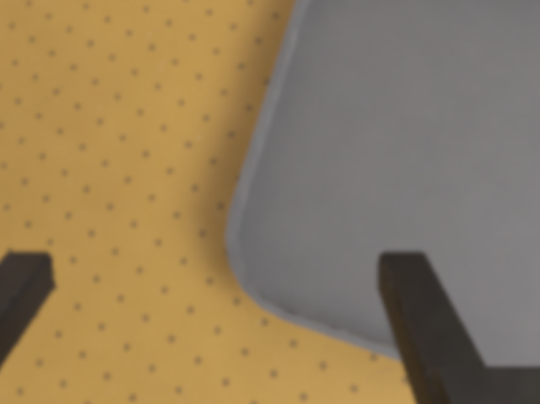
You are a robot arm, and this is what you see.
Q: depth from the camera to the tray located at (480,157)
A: 0.240 meters.
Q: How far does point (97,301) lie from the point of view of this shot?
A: 0.264 meters.
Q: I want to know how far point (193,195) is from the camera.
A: 0.262 meters.
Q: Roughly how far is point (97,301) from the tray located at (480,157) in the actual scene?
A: 0.173 meters.
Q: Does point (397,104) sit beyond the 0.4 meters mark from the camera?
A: No.
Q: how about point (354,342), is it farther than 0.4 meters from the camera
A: No.
